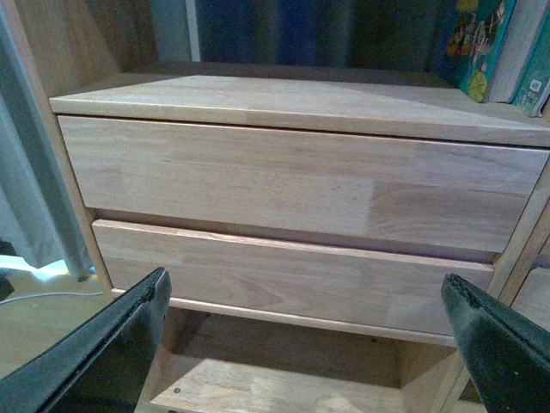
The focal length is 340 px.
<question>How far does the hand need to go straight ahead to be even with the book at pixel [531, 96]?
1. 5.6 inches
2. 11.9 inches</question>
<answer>2</answer>
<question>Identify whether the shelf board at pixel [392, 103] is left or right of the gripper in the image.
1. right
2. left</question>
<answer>1</answer>
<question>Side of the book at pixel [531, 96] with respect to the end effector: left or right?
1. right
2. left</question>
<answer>1</answer>
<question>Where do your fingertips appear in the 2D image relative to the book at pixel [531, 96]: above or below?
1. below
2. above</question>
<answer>1</answer>
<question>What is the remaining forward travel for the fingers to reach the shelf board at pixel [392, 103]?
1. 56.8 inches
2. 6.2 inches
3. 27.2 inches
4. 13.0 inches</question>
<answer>4</answer>
